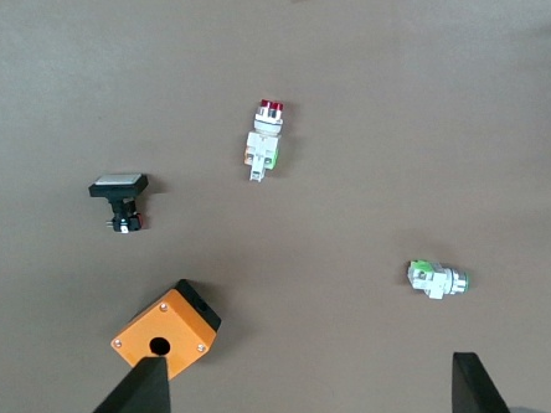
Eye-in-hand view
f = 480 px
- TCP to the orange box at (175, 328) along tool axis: 31.5 centimetres
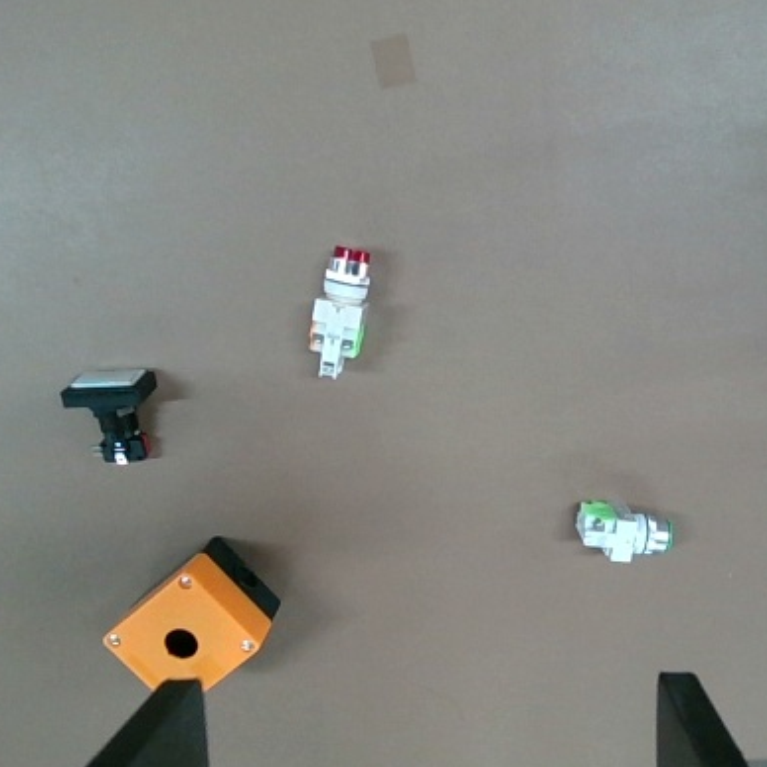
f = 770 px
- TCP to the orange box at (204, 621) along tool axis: 31.6 centimetres
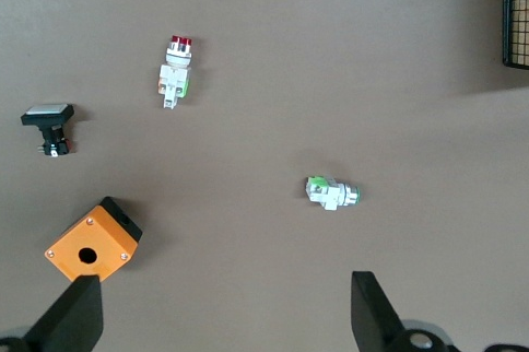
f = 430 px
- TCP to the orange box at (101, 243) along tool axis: 31.6 centimetres
